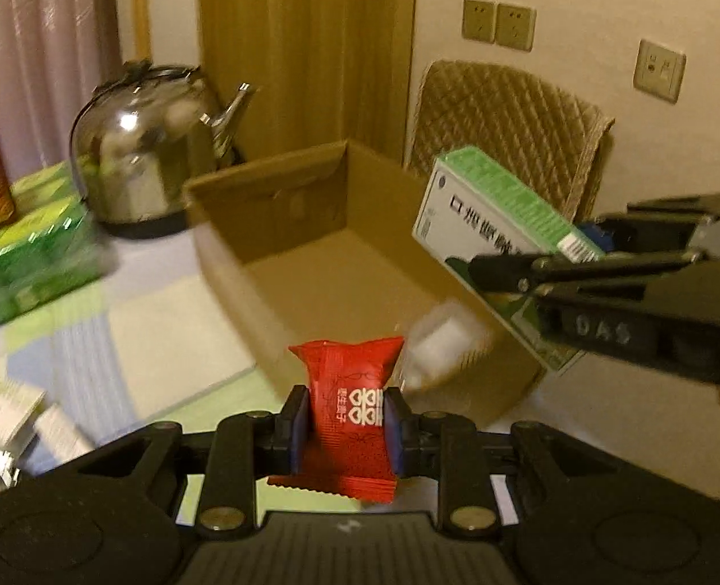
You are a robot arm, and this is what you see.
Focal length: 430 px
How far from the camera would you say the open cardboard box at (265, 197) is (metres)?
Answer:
0.470 metres
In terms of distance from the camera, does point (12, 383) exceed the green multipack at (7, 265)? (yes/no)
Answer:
no
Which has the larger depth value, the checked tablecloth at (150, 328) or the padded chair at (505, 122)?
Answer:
the padded chair
